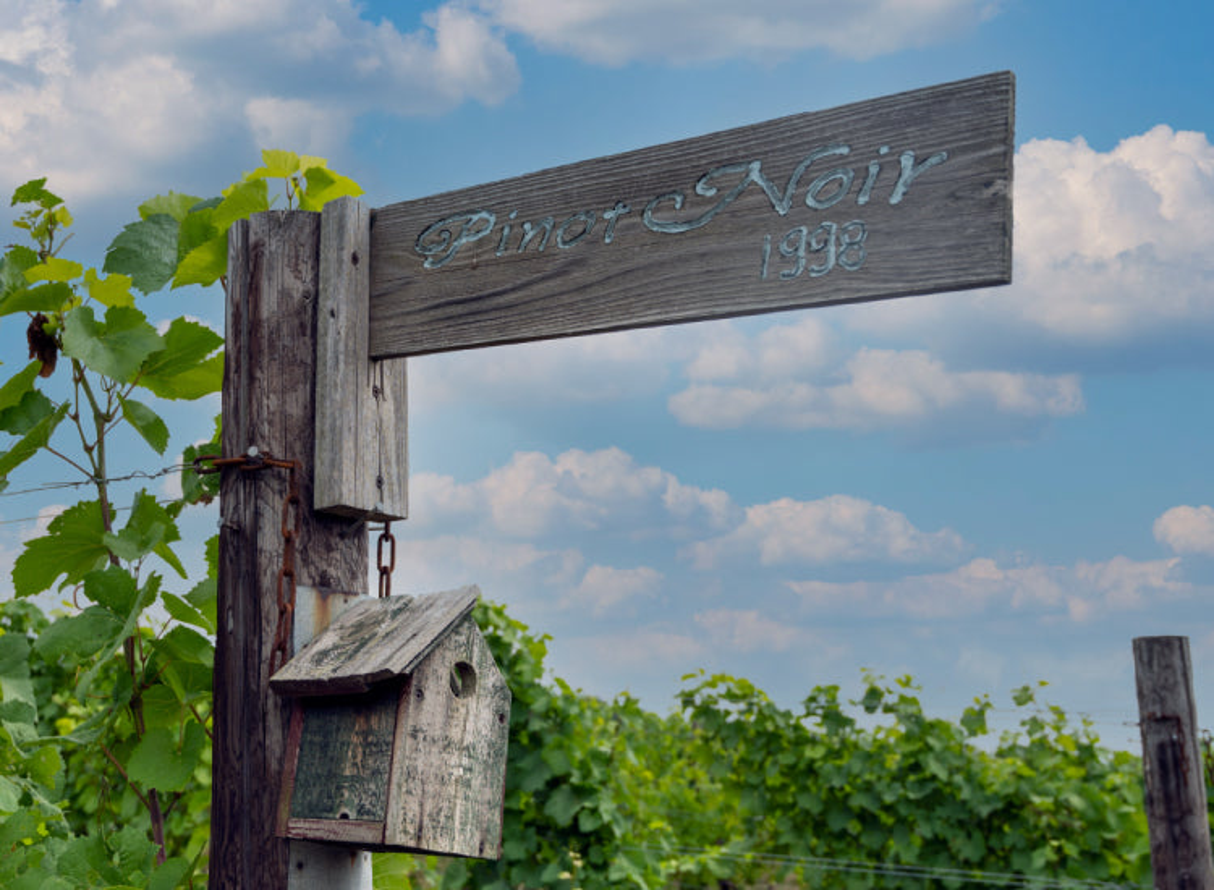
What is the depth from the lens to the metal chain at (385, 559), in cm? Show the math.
Edge pixels: (386, 521), (386, 598)
Actual size parallel to the image plane ≈ 15.4 cm
Size in the image = 598 − 521 = 77 px
Focal length ≈ 1080 px
Depth = focal length × actual size / size in the image = 1080 × 15.4 / 77 = 216.0 cm
